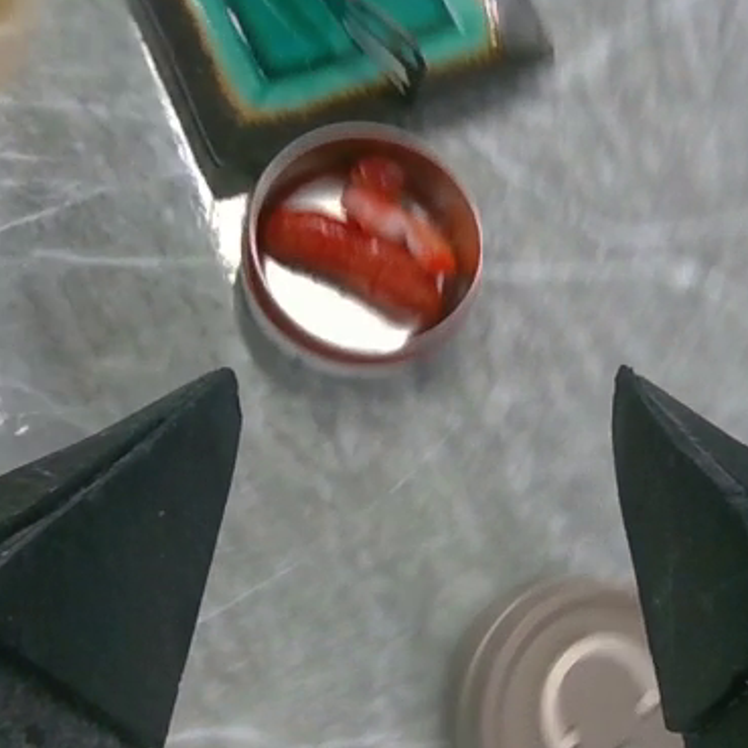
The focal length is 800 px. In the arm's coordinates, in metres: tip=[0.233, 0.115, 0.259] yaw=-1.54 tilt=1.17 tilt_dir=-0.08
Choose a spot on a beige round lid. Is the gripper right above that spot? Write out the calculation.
Beige round lid: pixel (552, 682)
Going straight down, the gripper lands at: (312, 472)
Error right in the image ≈ 0.099 m
Error up in the image ≈ -0.087 m
Image right, in the arm's axes = (cos(yaw), sin(yaw)) = (cos(-1.54), sin(-1.54)) = (0.031, -1.000)
Image up, in the arm's axes = (-sin(yaw), cos(yaw)) = (1.000, 0.031)
Move = error right × image right + error up × image up = 0.099 × (0.031, -1.000) + (-0.087) × (1.000, 0.031) = (-0.084, -0.102) m
Target = tip + move = (0.233, 0.115) + (-0.084, -0.102) = (0.149, 0.013) m
Distance to move = √((-0.084)² + (-0.102)²) = 0.132 m
Lined up (within 0.02 m)? 0.132 ≥ 0.02, so no
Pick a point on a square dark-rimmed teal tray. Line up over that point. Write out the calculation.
Square dark-rimmed teal tray: pixel (260, 65)
Going straight down, the gripper lands at: (312, 472)
Error right in the image ≈ -0.039 m
Error up in the image ≈ 0.210 m
Image right, in the arm's axes = (cos(yaw), sin(yaw)) = (cos(-1.54), sin(-1.54)) = (0.031, -1.000)
Image up, in the arm's axes = (-sin(yaw), cos(yaw)) = (1.000, 0.031)
Move = error right × image right + error up × image up = -0.039 × (0.031, -1.000) + 0.210 × (1.000, 0.031) = (0.209, 0.046) m
Target = tip + move = (0.233, 0.115) + (0.209, 0.046) = (0.442, 0.161) m
Distance to move = √(0.209² + 0.046²) = 0.214 m
Already lined up (within 0.02 m)? 0.214 ≥ 0.02, so no
